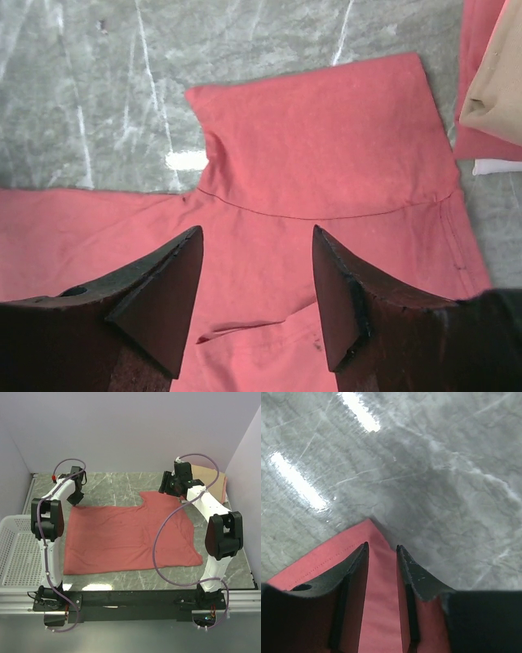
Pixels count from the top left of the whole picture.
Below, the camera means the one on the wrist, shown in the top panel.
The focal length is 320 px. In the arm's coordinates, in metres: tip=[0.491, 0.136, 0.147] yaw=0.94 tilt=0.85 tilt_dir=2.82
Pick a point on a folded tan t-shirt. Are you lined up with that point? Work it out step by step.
Folded tan t-shirt: pixel (497, 82)
Spot straight below the gripper: (314, 204)
Error right in the image ≈ 0.102 m
Error up in the image ≈ 0.070 m
Image right, in the arm's axes = (cos(yaw), sin(yaw)) = (cos(0.94), sin(0.94)) = (0.590, 0.808)
Image up, in the arm's axes = (-sin(yaw), cos(yaw)) = (-0.808, 0.590)
Move = error right × image right + error up × image up = 0.102 × (0.590, 0.808) + 0.070 × (-0.808, 0.590) = (0.004, 0.124) m
Target = tip + move = (0.491, 0.136) + (0.004, 0.124) = (0.495, 0.260) m
Distance to move = √(0.004² + 0.124²) = 0.124 m
Lined up (within 0.02 m)? 0.124 ≥ 0.02, so no
